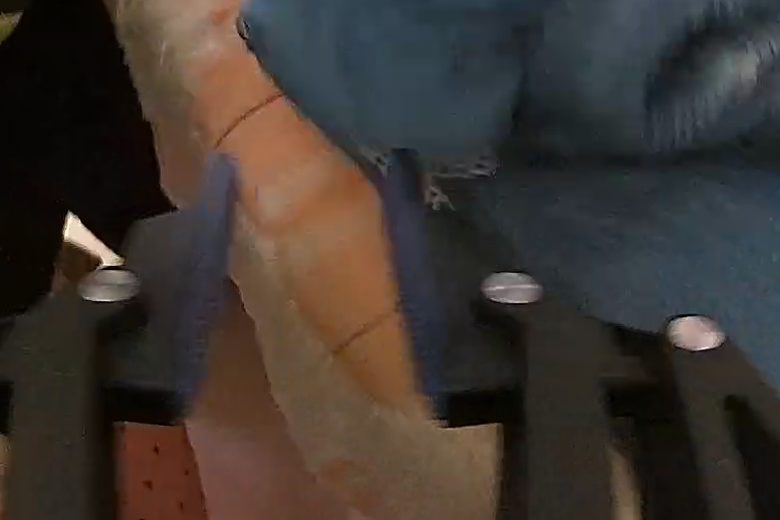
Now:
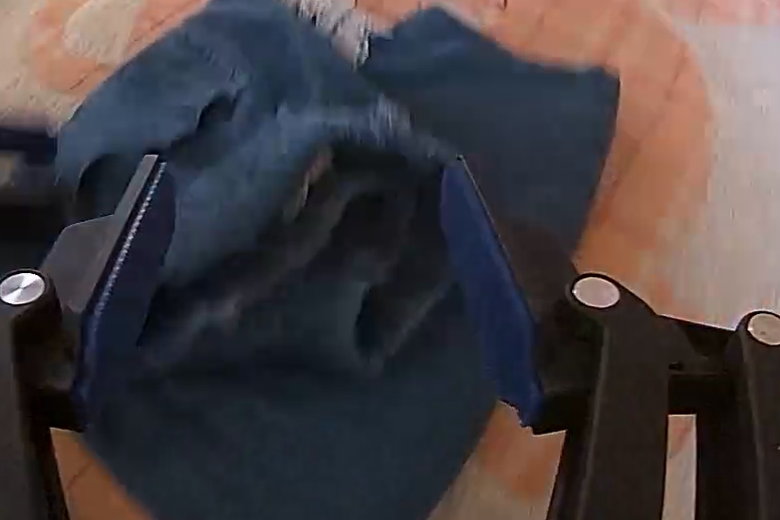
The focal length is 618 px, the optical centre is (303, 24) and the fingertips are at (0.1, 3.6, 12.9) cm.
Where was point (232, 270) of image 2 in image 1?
[757, 16]
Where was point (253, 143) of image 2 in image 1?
out of view
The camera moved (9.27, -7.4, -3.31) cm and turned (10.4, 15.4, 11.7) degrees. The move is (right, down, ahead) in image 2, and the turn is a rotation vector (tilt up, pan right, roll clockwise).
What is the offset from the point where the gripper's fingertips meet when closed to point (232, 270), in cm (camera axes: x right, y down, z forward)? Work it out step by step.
In image 1: (757, 16)
Lens distortion: too large to triangulate
Depth by eye ≈ 17.1 cm
Right of the camera ≈ -2.1 cm
Down from the camera ≈ 7.3 cm
From the fingertips = (right, down, depth) − fingertips = (-2.1, 7.3, 17.1) − (0.1, 3.6, 12.9) = (-2.2, 3.7, 4.2) cm
Is that point where the fingertips would close? no
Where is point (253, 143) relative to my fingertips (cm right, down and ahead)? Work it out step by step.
In image 1: out of view, so can't triangulate
Depth by eye ≈ 19.9 cm
Right of the camera = (x − centre x) × depth / focal length = (253 − 303) × 19.9 / 618 = -1.6 cm
Down from the camera = (y − centre y) × depth / focal length = (143 − 24) × 19.9 / 618 = 3.8 cm
From the fingertips = (right, down, depth) − fingertips = (-1.6, 3.8, 19.9) − (0.1, 3.6, 12.9) = (-1.7, 0.2, 7.0) cm
Is that point where the fingertips would close? no
